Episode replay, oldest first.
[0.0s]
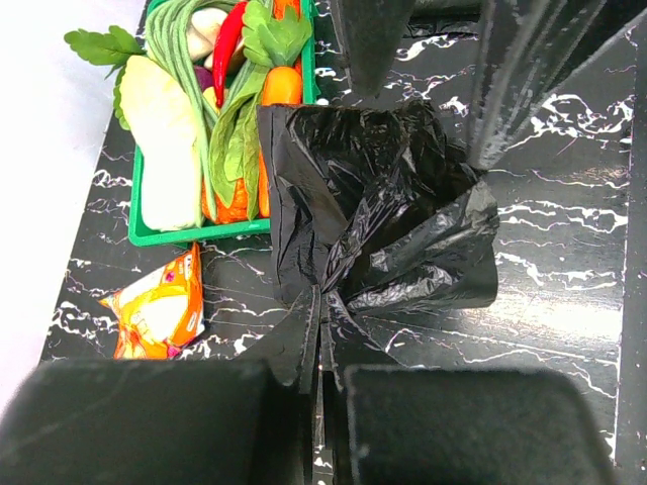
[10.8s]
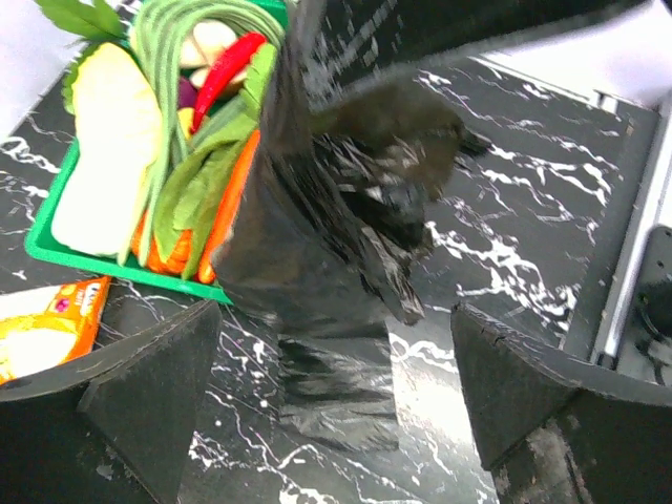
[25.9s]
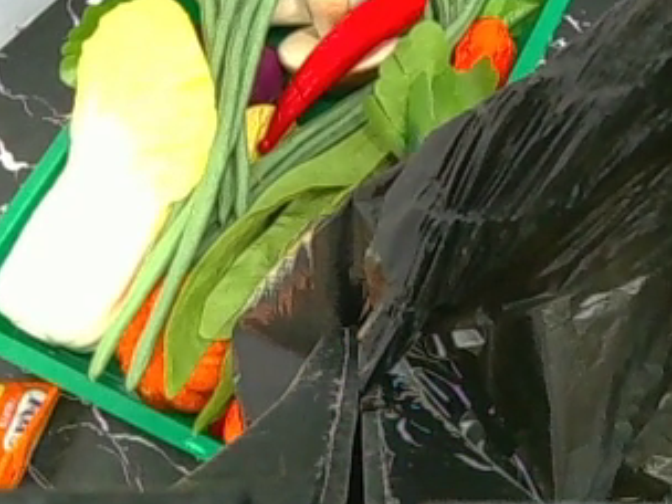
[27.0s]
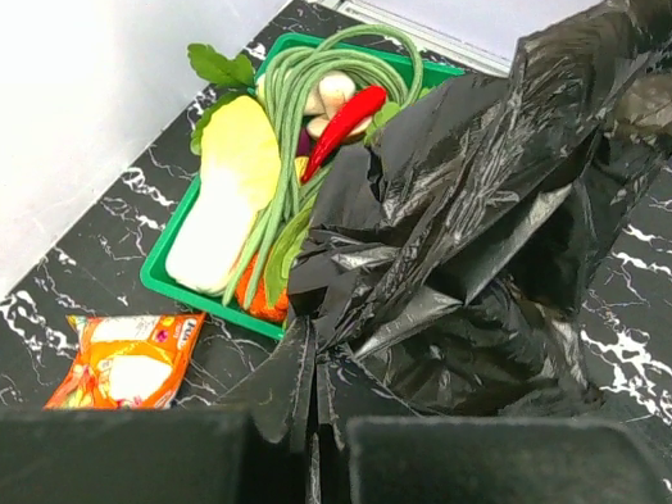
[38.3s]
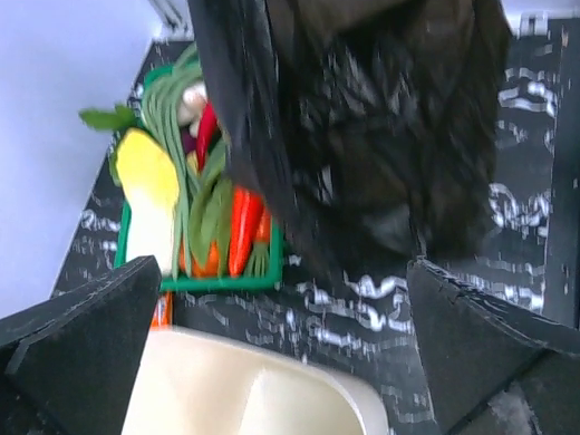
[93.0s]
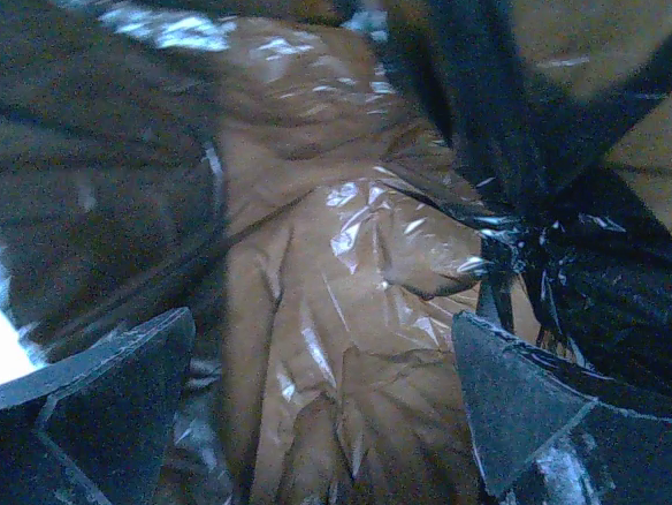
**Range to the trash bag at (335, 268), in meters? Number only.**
0.239

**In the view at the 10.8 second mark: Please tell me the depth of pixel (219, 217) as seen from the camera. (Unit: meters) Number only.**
0.402

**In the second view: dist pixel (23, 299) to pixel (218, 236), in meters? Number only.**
0.216

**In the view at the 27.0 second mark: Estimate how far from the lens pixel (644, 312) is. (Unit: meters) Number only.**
0.515

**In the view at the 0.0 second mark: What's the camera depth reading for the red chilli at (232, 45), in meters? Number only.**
0.501

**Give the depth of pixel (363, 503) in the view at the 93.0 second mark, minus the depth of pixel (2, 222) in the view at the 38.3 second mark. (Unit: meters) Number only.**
-0.471

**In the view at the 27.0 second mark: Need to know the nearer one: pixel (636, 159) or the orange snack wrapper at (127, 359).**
pixel (636, 159)

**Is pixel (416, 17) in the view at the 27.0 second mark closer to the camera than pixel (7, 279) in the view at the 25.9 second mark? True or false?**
false

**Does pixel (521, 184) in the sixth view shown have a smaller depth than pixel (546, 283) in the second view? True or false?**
true

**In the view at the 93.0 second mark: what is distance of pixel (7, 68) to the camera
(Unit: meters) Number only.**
0.114

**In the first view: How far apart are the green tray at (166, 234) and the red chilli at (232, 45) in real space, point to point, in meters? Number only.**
0.255

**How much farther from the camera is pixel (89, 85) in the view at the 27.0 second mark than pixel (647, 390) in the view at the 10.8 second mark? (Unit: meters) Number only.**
0.481

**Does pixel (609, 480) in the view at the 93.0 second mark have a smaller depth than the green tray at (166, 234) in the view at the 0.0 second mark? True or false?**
true

